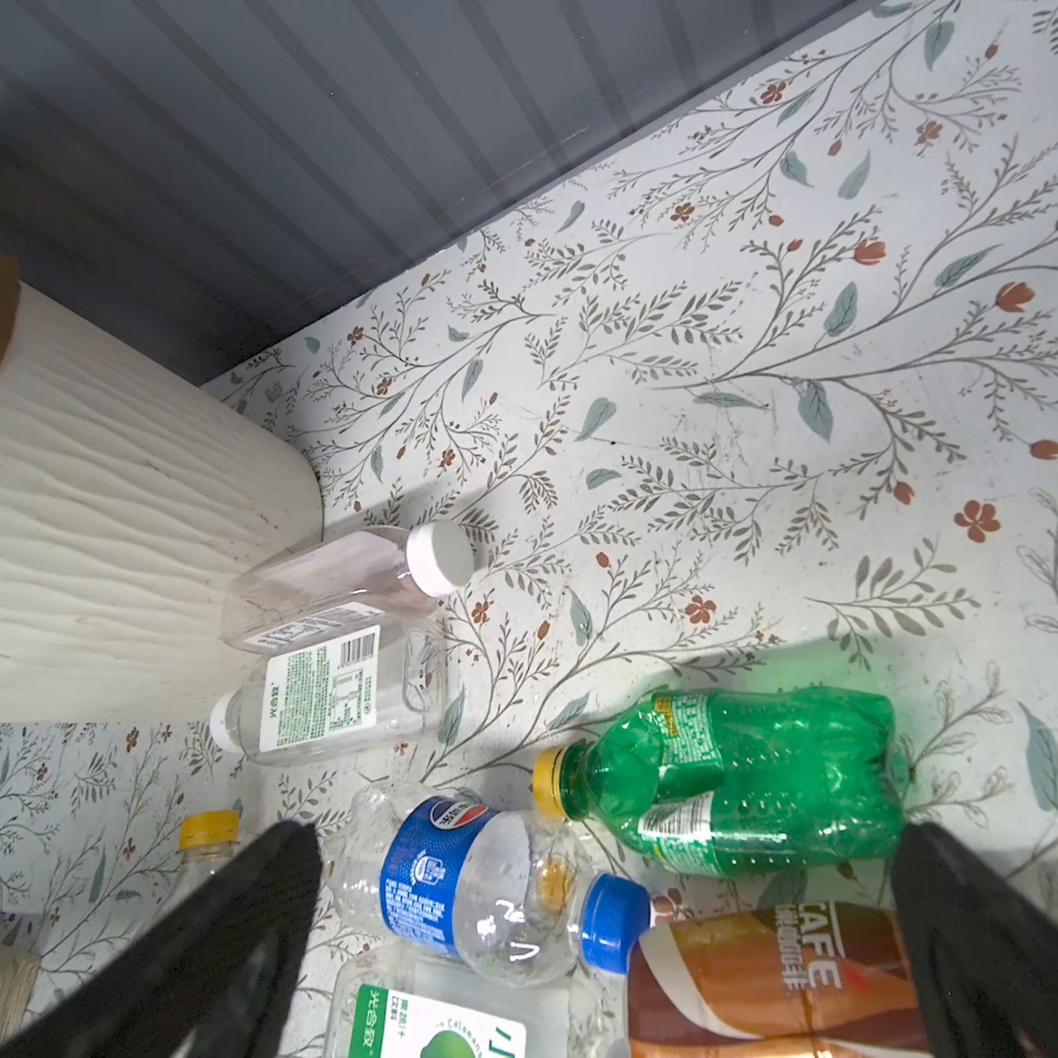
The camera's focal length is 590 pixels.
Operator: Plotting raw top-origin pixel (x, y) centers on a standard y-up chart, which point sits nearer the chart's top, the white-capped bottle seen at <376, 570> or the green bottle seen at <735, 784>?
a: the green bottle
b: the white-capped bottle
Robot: a: the green bottle
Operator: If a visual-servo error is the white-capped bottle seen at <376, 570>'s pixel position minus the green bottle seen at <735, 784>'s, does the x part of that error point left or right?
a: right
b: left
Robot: b: left
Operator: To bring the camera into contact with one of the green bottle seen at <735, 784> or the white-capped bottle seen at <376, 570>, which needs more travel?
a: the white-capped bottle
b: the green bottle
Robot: a: the white-capped bottle
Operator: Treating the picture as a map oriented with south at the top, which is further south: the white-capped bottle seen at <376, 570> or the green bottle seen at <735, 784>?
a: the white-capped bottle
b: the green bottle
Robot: a: the white-capped bottle
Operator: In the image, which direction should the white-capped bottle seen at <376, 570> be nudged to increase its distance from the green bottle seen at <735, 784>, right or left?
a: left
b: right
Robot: a: left
